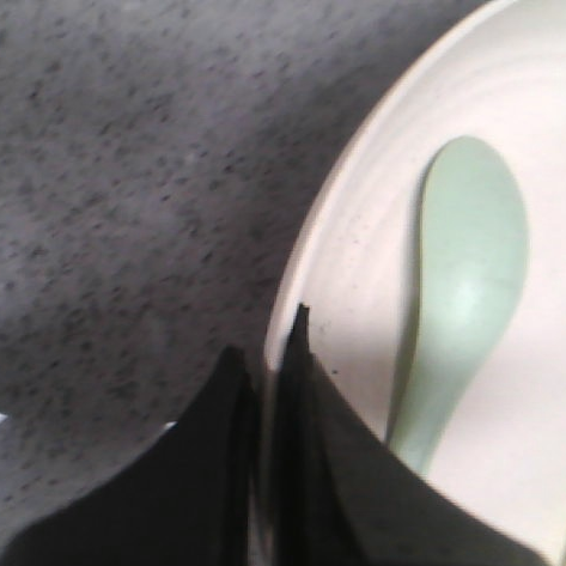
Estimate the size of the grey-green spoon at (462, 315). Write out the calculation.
Physical size: about 7.9 cm
Endpoints: (448, 419), (486, 144)
Size in pixels = sqrt((486 - 448)^2 + (419 - 144)^2) = 278 px
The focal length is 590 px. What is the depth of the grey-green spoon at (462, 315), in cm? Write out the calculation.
Depth = focal length * physical size / size in pixels = 590 * 7.9 / 278 = 16.8 cm
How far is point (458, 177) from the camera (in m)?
0.164
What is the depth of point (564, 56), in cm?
16.6
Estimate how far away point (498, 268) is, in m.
0.173
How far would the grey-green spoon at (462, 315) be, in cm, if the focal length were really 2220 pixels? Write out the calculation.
Depth = focal length * physical size / size in pixels = 2220 * 7.9 / 278 = 63.1 cm
